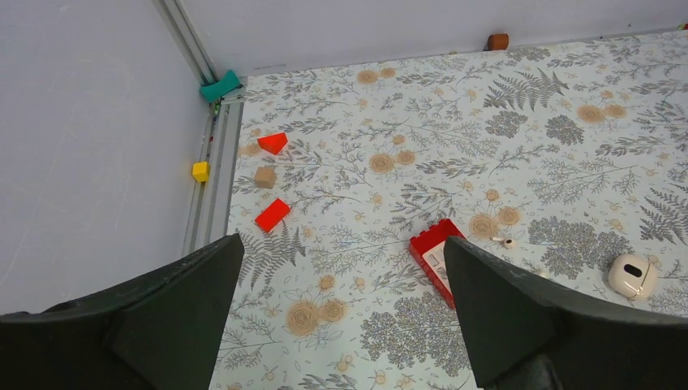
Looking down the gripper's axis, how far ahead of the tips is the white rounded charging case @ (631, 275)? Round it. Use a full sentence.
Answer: Along where the gripper points, the separation between its tips and the white rounded charging case @ (631, 275) is 12 cm.
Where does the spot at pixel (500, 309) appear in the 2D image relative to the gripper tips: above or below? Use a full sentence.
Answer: The spot at pixel (500, 309) appears below the gripper tips in the 2D image.
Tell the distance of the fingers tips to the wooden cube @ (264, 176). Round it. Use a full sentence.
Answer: The wooden cube @ (264, 176) is located 44 cm from the end effector's fingertips.
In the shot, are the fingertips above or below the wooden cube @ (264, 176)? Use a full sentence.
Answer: In the shot, the fingertips are below the wooden cube @ (264, 176).
